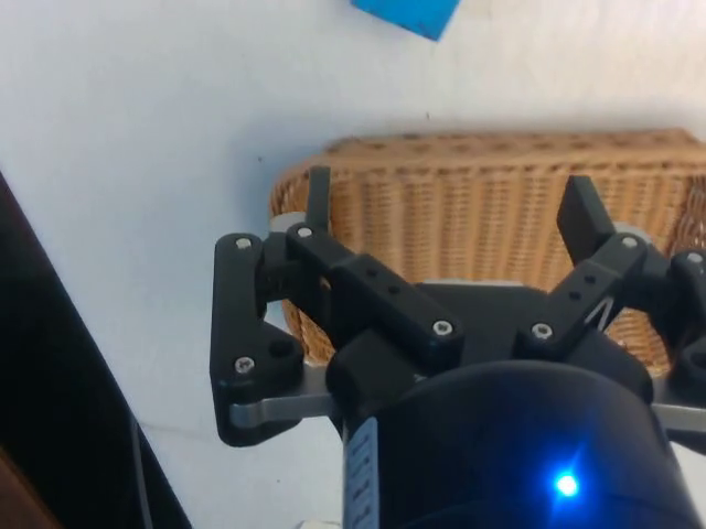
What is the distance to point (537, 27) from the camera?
38.1 centimetres

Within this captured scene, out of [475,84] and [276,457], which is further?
[276,457]

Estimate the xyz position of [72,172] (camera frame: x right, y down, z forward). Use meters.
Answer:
(-0.191, -0.070, 0.457)

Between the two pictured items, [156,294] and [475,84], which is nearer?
[475,84]

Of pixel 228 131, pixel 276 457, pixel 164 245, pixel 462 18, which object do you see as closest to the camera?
pixel 462 18

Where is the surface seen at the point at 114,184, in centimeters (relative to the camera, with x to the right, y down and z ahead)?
(-16.5, -6.3, 46.3)

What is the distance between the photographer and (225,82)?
0.409 meters

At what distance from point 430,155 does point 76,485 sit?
98.8 cm

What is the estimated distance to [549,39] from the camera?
15.21 inches

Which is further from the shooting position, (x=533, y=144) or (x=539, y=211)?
(x=539, y=211)

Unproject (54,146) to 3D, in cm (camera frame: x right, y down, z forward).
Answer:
(-19.7, -8.5, 44.3)

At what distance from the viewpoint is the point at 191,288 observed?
0.529m

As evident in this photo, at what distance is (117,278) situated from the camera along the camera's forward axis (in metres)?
0.523

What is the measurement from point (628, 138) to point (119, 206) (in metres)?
0.340

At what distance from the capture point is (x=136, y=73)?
0.407 meters

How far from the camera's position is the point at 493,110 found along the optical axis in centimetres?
41.7

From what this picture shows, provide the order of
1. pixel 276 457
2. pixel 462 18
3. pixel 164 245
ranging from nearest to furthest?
pixel 462 18
pixel 164 245
pixel 276 457

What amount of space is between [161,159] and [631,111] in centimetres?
30.1

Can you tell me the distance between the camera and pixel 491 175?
37.3 cm

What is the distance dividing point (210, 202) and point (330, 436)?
300 millimetres

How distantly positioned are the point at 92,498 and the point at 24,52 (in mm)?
926

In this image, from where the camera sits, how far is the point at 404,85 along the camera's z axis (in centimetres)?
40.7

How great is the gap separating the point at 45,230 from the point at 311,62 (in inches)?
9.43
